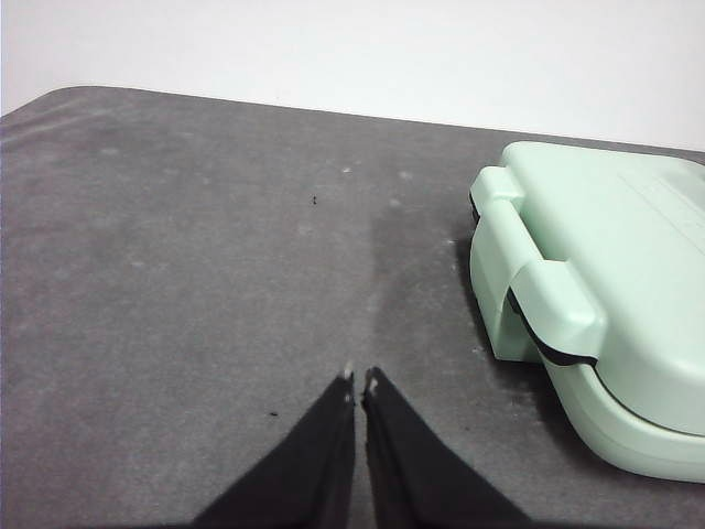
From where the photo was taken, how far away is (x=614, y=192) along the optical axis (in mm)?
316

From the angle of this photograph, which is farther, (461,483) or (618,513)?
(618,513)

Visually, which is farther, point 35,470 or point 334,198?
point 334,198

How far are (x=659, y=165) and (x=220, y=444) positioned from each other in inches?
13.69

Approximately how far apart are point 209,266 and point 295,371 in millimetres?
118

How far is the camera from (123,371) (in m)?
0.264

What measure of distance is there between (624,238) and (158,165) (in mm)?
403

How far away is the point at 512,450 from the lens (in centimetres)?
25.1

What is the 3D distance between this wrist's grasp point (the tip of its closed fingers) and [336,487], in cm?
3.4

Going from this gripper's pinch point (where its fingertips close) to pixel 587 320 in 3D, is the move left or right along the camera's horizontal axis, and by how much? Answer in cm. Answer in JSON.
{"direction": "right", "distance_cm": 9.8}

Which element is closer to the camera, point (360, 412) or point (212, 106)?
point (360, 412)

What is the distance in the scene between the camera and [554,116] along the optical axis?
2.297 feet

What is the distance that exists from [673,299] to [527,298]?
0.202 feet

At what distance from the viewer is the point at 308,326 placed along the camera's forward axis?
31.1 centimetres

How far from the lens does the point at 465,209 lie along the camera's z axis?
47.4 cm

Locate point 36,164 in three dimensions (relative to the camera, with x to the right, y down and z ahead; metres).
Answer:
(-0.290, -0.090, 0.450)

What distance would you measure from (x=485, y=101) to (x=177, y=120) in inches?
15.75

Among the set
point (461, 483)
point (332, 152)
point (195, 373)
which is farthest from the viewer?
point (332, 152)

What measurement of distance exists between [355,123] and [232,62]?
6.85 inches

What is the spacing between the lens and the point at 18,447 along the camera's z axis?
222 mm

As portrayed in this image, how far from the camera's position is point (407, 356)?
299 mm

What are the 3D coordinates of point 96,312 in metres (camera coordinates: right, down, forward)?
(-0.158, 0.028, 0.300)

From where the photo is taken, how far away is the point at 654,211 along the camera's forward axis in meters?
0.297

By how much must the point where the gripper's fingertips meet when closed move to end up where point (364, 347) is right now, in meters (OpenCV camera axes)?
(0.001, 0.020, 0.178)

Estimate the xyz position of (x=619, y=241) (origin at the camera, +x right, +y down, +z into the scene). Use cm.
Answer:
(13.4, -1.2, 26.1)

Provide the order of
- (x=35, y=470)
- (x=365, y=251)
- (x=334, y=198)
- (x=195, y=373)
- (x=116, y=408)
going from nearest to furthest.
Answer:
(x=35, y=470) → (x=116, y=408) → (x=195, y=373) → (x=365, y=251) → (x=334, y=198)

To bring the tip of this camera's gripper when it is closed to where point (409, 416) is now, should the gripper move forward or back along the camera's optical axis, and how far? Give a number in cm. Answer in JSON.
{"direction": "back", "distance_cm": 2.8}
